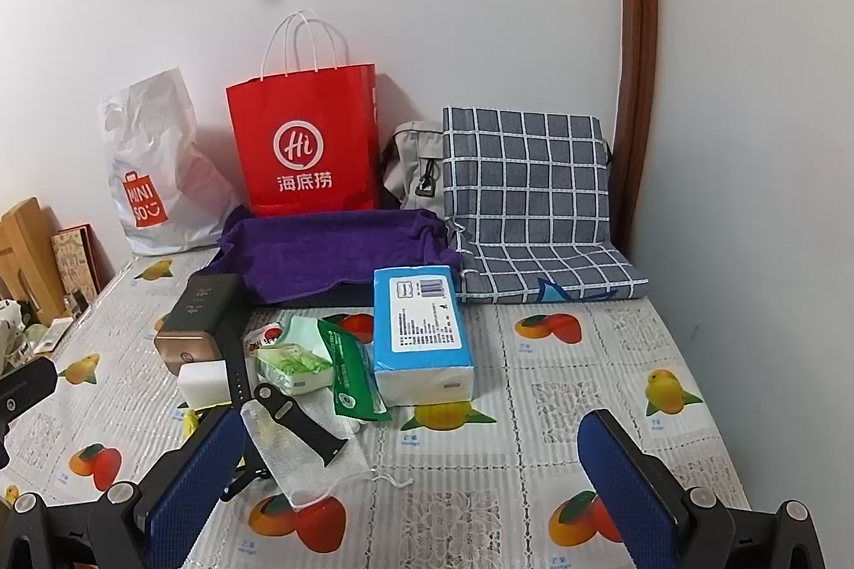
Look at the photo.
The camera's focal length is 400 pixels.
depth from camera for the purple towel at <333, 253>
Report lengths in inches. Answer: The depth is 23.7 inches.
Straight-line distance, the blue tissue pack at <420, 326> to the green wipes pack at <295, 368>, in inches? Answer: About 4.9 inches apart.
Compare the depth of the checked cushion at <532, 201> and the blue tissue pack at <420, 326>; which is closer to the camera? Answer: The nearer one is the blue tissue pack.
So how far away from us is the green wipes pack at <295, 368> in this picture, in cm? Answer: I'd say 34.9 centimeters.
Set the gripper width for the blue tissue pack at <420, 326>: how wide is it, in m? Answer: Approximately 0.087 meters.
